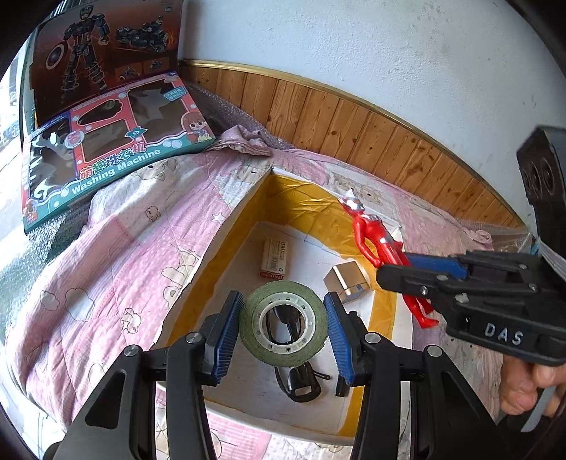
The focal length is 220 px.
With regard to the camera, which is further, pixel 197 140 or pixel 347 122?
pixel 347 122

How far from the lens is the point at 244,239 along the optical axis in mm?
347

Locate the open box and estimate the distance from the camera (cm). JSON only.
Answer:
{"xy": [301, 196], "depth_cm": 33.5}

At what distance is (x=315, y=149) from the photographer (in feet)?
2.08

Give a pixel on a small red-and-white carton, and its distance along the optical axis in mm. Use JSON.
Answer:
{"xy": [274, 257], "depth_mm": 341}

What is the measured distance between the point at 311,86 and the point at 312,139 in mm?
171

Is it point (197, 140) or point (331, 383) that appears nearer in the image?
point (331, 383)

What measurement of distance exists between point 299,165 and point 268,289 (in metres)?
0.53

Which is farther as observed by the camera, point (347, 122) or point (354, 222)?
point (347, 122)

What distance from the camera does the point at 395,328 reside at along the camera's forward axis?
213mm

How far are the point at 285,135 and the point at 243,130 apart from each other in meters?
0.14

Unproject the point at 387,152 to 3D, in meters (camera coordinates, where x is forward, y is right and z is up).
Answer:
(0.586, 0.328, 0.273)

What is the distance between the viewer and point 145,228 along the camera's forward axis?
32.4 centimetres

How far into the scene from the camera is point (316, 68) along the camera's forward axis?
1.497 ft

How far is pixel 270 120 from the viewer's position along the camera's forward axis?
1.929 feet

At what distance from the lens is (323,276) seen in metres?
0.36

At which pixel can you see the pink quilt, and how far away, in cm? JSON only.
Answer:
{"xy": [117, 255], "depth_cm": 27.6}

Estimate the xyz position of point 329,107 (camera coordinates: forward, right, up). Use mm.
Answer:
(529, 134, 377)

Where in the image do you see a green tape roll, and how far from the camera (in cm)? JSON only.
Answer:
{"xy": [283, 349], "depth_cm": 10.4}

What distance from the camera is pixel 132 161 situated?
0.33 metres

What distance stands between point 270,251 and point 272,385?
0.20 metres
